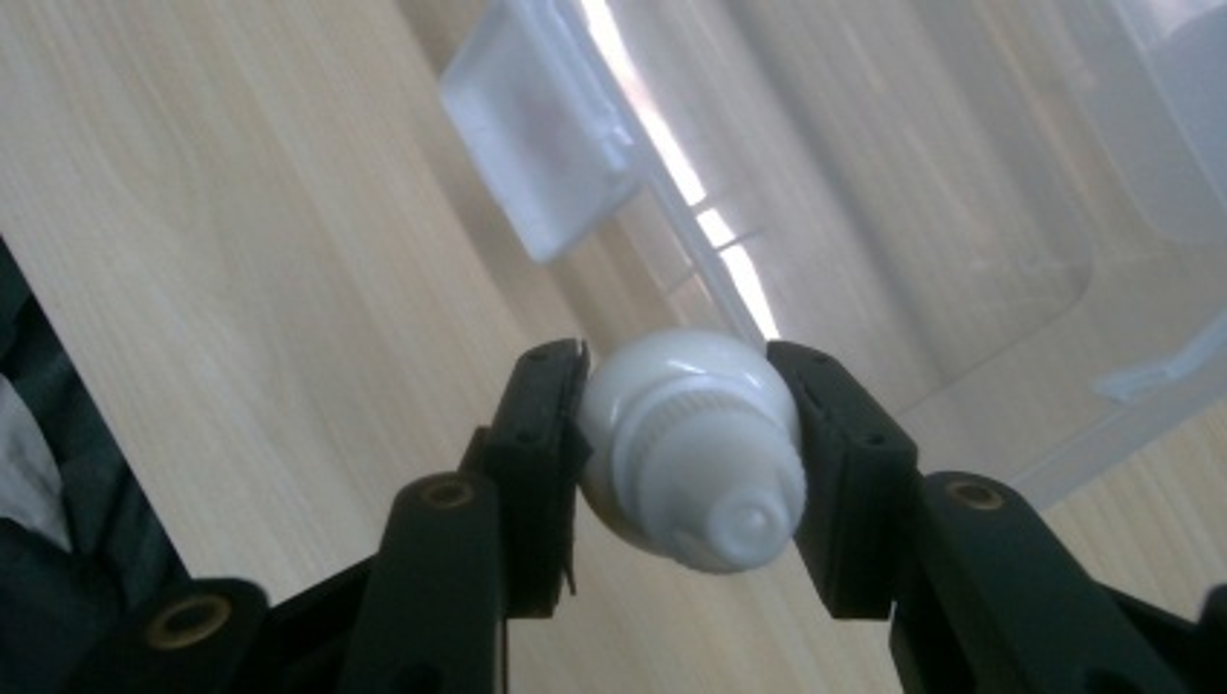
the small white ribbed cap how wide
2.4cm

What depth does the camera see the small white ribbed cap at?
7.3cm

